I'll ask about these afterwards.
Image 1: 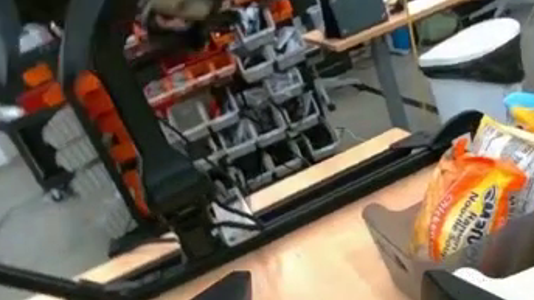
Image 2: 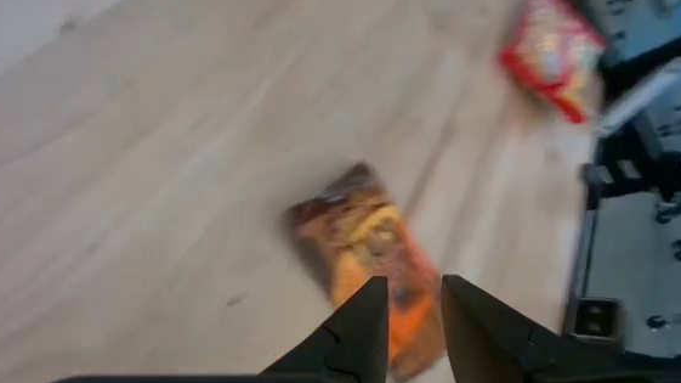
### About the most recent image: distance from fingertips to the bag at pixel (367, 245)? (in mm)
117 millimetres

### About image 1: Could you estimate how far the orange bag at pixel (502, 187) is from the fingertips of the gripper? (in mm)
354 millimetres

